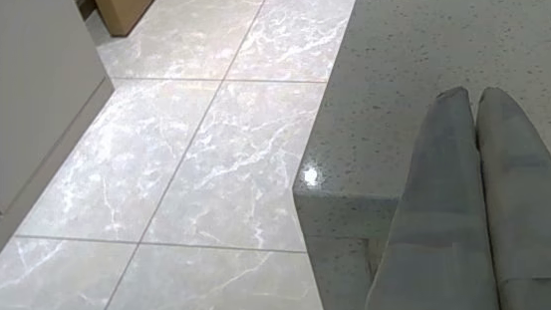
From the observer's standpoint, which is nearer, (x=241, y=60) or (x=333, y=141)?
(x=333, y=141)

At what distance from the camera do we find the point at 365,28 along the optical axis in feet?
1.441

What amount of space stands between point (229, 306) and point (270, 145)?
1.276 feet

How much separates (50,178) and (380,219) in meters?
1.276

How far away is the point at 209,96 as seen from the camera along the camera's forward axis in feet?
5.181

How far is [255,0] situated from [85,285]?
93.9cm

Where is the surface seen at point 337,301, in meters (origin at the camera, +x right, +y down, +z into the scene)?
(0.040, 0.094, 0.417)

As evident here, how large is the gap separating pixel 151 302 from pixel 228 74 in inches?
25.26

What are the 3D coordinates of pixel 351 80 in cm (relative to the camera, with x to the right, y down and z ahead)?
(4.8, -4.6, 40.2)

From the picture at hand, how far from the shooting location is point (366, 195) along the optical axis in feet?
1.106

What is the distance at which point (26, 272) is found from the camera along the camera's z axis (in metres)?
1.320

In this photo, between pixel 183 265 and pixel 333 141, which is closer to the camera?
pixel 333 141

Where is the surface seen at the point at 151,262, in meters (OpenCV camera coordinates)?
(-0.218, 0.197, 1.266)

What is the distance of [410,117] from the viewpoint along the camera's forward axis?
0.366 m

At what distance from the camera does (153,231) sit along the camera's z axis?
131.8cm

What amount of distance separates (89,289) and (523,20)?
1035 mm

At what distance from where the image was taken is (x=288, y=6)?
1.804 m

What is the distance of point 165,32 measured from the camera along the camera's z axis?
183.5 cm

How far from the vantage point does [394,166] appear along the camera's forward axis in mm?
343

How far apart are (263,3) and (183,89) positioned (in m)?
0.393
